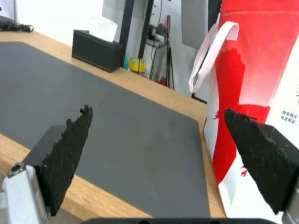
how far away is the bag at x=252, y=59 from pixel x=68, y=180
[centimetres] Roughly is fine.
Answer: 29 cm
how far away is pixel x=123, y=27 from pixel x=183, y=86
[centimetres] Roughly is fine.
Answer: 223 cm
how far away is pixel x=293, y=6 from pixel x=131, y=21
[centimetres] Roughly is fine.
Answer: 108 cm
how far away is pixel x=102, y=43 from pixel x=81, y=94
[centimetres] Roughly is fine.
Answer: 30 cm
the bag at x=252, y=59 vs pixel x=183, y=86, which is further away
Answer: pixel x=183, y=86
